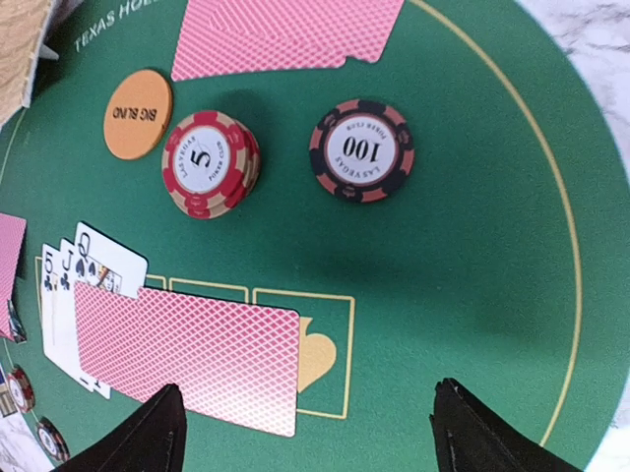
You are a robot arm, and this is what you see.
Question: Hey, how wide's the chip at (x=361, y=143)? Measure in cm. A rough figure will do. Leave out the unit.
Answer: 4

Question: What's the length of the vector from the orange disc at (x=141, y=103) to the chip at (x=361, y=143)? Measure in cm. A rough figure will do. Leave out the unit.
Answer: 12

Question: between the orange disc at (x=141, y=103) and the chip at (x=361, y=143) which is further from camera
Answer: orange disc

